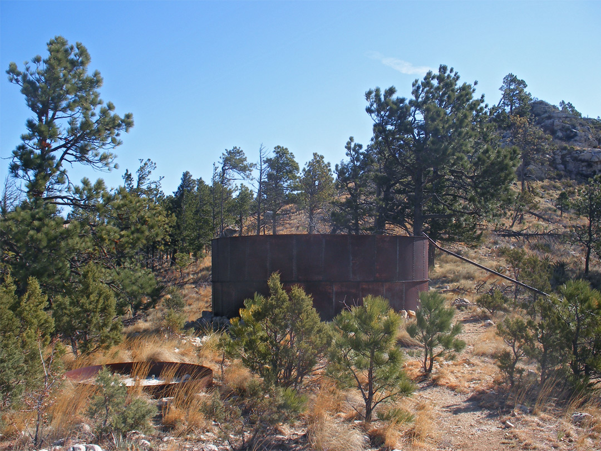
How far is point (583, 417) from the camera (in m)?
6.19
